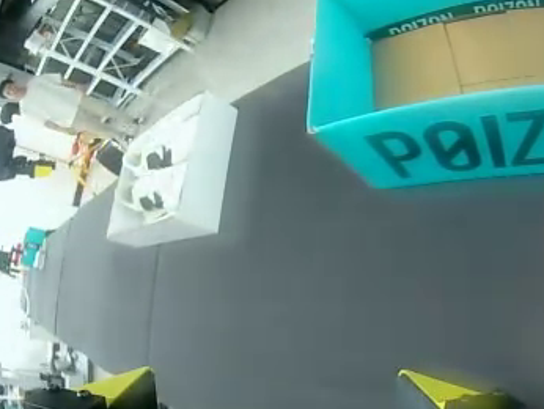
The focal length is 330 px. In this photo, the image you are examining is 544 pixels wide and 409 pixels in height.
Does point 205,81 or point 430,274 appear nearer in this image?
point 430,274

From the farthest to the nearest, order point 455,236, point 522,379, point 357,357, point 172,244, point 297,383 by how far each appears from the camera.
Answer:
point 172,244, point 297,383, point 357,357, point 455,236, point 522,379

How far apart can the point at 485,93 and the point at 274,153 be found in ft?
1.380

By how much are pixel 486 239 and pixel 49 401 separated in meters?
0.397

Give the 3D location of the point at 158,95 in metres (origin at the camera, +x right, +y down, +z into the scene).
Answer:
(-1.312, -1.302, 3.574)

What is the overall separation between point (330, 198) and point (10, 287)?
4.580 m

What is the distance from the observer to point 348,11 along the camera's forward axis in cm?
46.2

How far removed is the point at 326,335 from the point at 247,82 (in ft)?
7.121

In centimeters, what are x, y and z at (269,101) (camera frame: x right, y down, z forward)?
(-0.6, -21.5, 67.0)

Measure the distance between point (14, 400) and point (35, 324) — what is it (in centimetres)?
106.8

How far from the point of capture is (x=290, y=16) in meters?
2.246

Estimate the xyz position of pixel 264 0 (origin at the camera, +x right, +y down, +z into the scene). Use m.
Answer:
(-0.074, -1.871, 2.623)

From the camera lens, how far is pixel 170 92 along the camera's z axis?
3315 millimetres

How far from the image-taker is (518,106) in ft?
0.702

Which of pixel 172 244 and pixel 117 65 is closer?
pixel 172 244

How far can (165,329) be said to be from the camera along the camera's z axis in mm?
679

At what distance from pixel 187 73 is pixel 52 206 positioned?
8.928 feet

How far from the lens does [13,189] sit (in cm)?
351.4

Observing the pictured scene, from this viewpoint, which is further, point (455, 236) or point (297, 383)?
point (297, 383)

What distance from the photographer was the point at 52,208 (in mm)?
3984

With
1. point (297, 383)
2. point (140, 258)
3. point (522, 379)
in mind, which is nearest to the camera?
point (522, 379)

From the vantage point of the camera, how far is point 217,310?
58.0cm

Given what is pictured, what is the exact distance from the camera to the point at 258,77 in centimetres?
221.5
